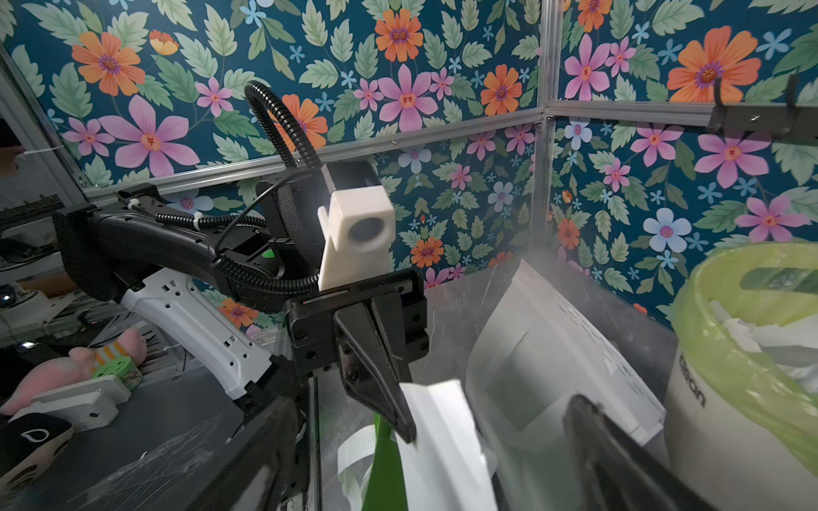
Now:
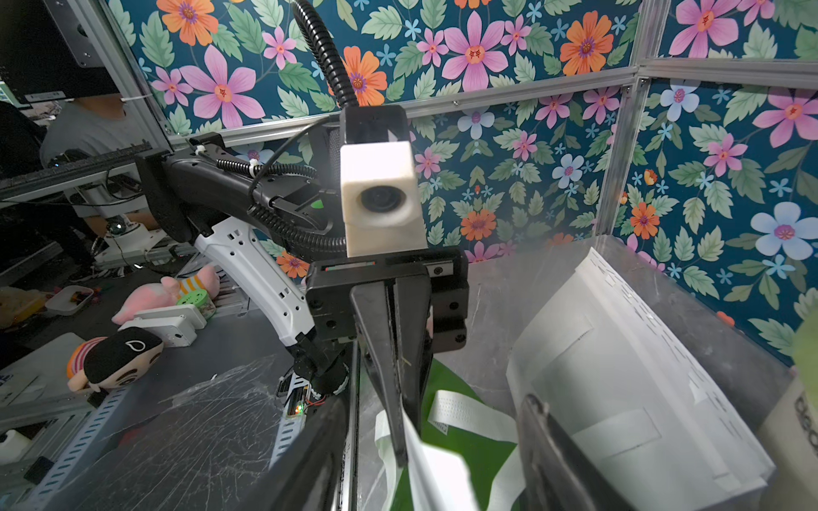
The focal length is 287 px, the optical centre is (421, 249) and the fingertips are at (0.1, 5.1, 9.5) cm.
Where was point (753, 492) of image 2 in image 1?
[656, 435]
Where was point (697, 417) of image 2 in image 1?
[613, 387]
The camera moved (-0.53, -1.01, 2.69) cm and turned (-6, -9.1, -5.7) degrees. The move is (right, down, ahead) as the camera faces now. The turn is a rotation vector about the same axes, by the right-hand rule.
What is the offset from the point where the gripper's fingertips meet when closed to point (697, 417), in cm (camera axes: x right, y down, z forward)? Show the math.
Same point in image 1: (613, 387)
Lens distortion: small
With the camera's turn undone = (613, 387) rotated by (6, 9.1, 5.7) degrees = (660, 388)
Shift in x = 660 - 697 = -37 px
Pixels from centre = 660 - 421 = 239 px
Depth = (focal length * move right - pixels from centre * move ahead) / shift = (287 * (-0.53) - 239 * 2.69) / (-37) = (-152.11 - 642.91) / (-37) = -795.02 / (-37) = 21.5 cm
Right of the camera ≈ 20.7 cm
Down from the camera ≈ 11.9 cm
Offset = (right, down, depth) - fingertips = (20.7, 11.9, 21.5) - (0.1, 5.1, 9.5) = (20.6, 6.8, 12.0) cm
Between the fingers? no
